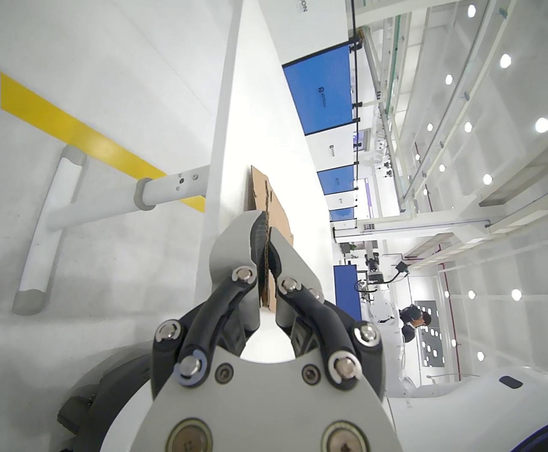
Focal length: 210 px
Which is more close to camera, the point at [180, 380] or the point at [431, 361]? The point at [180, 380] is closer.
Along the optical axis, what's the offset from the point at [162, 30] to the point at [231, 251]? Estimated -93.6 centimeters.
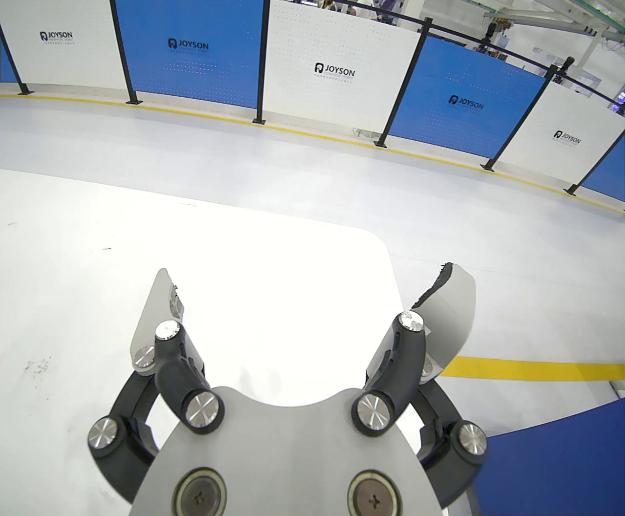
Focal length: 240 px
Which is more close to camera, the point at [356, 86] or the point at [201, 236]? The point at [201, 236] is closer.
